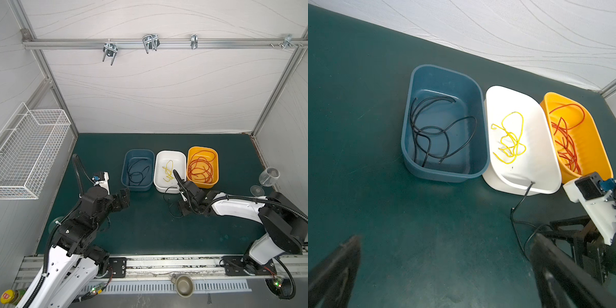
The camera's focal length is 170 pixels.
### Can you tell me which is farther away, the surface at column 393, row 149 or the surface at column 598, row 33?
surface at column 598, row 33

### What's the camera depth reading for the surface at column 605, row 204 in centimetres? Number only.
27.6

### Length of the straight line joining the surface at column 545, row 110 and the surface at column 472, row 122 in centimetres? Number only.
20.7

